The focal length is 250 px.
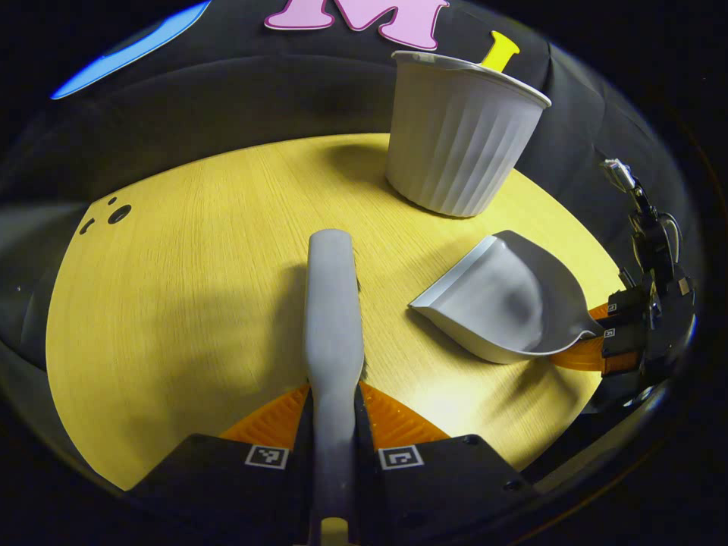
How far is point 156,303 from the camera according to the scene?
0.179 meters

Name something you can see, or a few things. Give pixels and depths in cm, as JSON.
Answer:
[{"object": "broom", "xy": [331, 302], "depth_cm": 14.1}, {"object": "yellow wooden desktop", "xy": [177, 288], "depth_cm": 19.5}, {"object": "ribbed white garbage bin", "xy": [462, 136], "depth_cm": 21.3}]

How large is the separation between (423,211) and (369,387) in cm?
27.1

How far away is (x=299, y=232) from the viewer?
26.5 centimetres

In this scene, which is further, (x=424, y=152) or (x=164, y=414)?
(x=424, y=152)

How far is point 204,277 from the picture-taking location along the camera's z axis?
8.27 inches

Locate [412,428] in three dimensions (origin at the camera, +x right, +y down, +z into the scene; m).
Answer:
(0.024, 0.079, 0.087)

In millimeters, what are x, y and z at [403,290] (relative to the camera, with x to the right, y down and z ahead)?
(40, 20, 238)

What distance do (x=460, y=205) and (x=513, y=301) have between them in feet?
0.510

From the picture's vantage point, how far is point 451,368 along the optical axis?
0.638 ft

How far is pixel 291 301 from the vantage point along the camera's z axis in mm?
211

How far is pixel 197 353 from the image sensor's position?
0.163 m

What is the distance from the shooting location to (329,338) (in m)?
0.126

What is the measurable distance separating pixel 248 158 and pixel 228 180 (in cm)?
8.8

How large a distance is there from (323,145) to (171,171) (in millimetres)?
313

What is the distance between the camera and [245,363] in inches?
6.62

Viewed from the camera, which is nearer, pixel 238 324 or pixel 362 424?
pixel 362 424

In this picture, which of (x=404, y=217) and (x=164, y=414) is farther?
(x=404, y=217)
